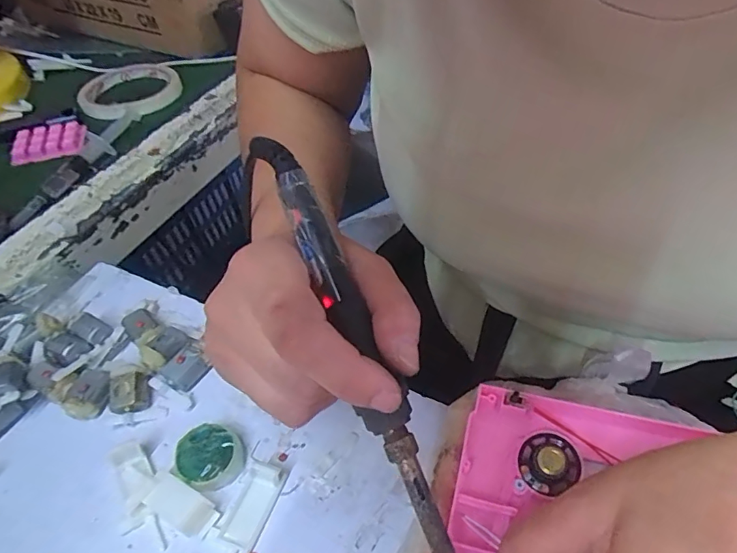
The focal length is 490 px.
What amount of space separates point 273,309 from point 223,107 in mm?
396

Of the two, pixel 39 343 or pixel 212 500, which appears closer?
pixel 212 500

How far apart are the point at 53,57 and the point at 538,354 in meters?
0.644

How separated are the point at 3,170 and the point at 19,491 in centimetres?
31.5

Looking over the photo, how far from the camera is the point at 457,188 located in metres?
0.241

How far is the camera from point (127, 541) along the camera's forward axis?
256 millimetres

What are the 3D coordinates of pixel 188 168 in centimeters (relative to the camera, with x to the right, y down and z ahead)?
(-16.2, -9.9, 47.3)

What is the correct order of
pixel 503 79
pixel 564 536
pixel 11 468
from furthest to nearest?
pixel 11 468, pixel 503 79, pixel 564 536

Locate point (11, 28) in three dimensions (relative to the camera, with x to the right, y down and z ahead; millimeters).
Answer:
(-424, -297, 649)

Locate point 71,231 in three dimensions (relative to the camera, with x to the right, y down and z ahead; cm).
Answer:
(-22.1, -3.3, 39.4)

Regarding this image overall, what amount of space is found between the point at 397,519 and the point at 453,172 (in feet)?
0.587

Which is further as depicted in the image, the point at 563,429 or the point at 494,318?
the point at 494,318

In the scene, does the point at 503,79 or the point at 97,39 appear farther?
the point at 97,39

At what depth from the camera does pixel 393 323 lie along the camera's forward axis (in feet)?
0.639

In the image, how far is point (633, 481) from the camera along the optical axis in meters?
0.147

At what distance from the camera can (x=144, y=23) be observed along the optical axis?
59.6 cm

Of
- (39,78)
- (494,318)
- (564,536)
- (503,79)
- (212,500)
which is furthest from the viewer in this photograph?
(39,78)

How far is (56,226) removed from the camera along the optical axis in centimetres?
39.3

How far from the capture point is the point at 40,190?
1.447ft

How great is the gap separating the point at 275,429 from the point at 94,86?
0.465m

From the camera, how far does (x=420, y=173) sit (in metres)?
0.256

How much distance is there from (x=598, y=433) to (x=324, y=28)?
0.862ft

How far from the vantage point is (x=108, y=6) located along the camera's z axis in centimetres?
60.0
